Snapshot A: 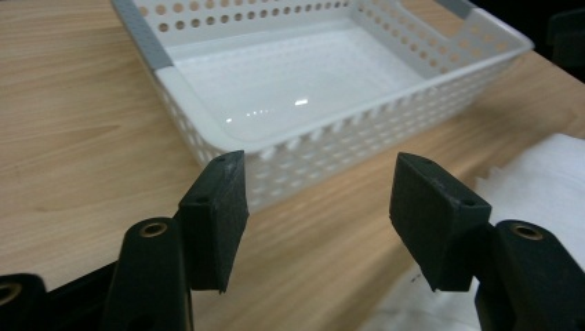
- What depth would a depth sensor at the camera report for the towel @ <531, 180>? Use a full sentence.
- The estimated depth of the towel @ <531, 180> from the camera is 18.4 centimeters.
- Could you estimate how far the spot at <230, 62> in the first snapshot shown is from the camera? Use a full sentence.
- Along the camera's viewing axis, the spot at <230, 62> in the first snapshot shown is 28.7 centimeters out.
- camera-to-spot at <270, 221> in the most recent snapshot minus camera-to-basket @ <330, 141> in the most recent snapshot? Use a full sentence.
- The range offset of the spot at <270, 221> in the most recent snapshot beyond the basket @ <330, 141> in the most recent snapshot is 2.7 centimeters.
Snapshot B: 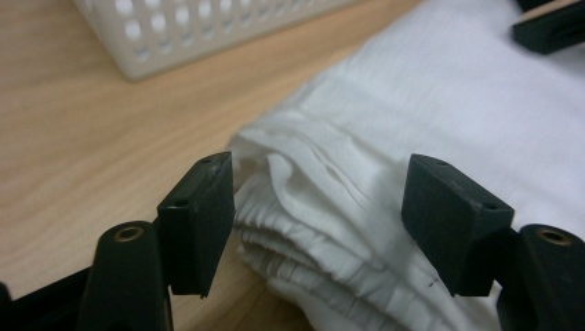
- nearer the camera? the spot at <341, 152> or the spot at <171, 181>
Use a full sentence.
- Between the spot at <341, 152> and the spot at <171, 181>, the one that comes first in depth is the spot at <341, 152>.
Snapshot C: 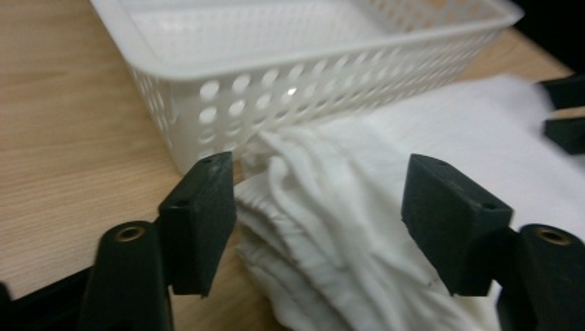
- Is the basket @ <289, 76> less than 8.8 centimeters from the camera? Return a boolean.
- False
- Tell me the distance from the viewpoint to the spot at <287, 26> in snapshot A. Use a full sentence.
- The picture puts the spot at <287, 26> in snapshot A at a depth of 33.4 centimeters.
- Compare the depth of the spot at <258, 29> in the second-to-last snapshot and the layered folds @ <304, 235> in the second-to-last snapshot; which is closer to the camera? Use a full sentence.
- Of the spot at <258, 29> in the second-to-last snapshot and the layered folds @ <304, 235> in the second-to-last snapshot, the shallower in depth is the layered folds @ <304, 235> in the second-to-last snapshot.
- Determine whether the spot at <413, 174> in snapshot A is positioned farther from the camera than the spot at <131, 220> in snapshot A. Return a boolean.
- False
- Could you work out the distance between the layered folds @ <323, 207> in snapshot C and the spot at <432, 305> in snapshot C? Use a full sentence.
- The segment joining the layered folds @ <323, 207> in snapshot C and the spot at <432, 305> in snapshot C has a length of 4.2 centimeters.
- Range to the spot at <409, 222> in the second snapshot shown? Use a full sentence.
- In camera coordinates, the spot at <409, 222> in the second snapshot shown has a depth of 9.6 centimeters.
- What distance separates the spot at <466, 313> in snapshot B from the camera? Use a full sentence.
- The camera depth at the spot at <466, 313> in snapshot B is 8.7 centimeters.
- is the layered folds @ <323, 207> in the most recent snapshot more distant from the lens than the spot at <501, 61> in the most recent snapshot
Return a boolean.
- False
